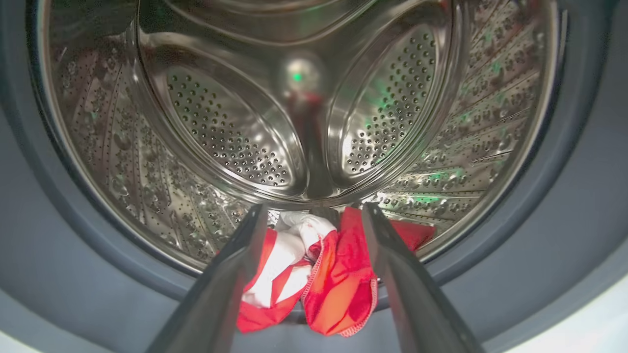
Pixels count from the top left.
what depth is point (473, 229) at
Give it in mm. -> From the lens, point (473, 229) is about 171 millimetres away.
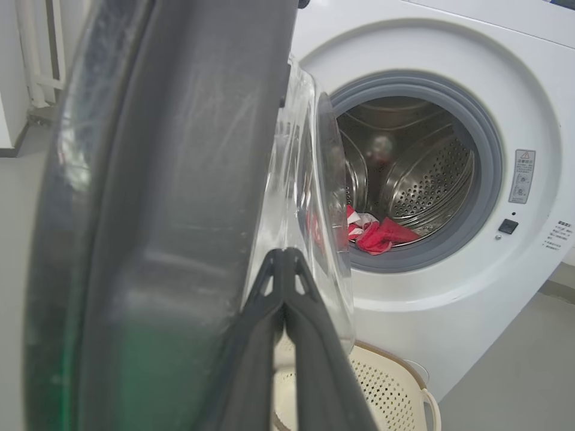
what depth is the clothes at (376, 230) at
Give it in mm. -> From the lens, the clothes at (376, 230) is about 632 millimetres away.
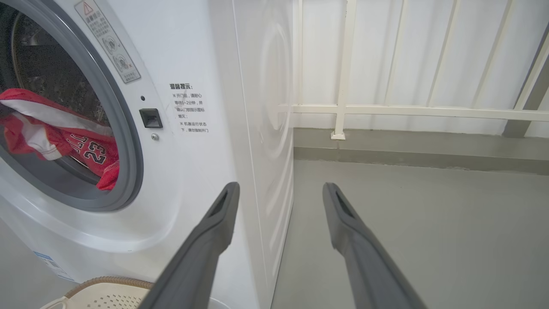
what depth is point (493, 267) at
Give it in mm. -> From the lens, point (493, 267) is about 555 millimetres away.
